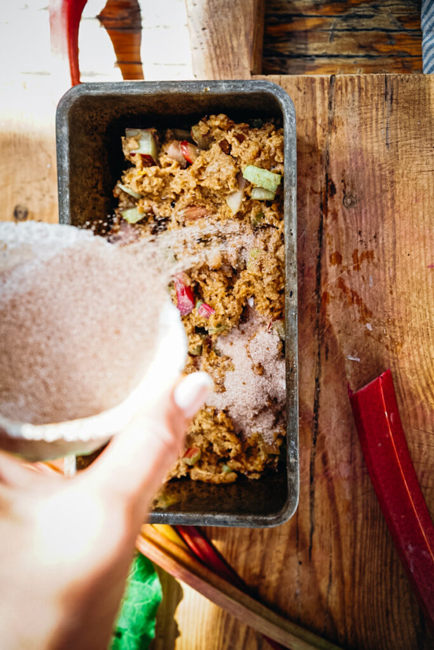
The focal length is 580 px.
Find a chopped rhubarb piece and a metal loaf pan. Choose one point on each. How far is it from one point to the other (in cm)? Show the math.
Chopped rhubarb piece: at (184, 296), depth ≈ 31.5 cm
Metal loaf pan: at (95, 200), depth ≈ 31.7 cm
Offset across the image ≈ 7.1 cm
Depth offset = 31.7 - 31.5 = 0.2 cm
Straight-line distance = √(offset across the image² + depth offset²) = √(7.1² + 0.2²) = 7.1 cm
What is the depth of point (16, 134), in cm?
36.7
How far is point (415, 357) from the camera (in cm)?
33.6
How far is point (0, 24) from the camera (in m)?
0.38
